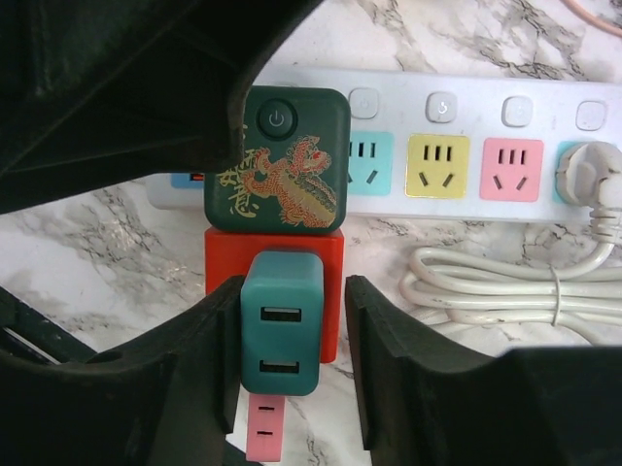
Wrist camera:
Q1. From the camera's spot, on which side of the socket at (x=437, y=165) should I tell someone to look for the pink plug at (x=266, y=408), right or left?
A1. Left.

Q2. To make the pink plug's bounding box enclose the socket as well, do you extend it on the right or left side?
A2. Right.

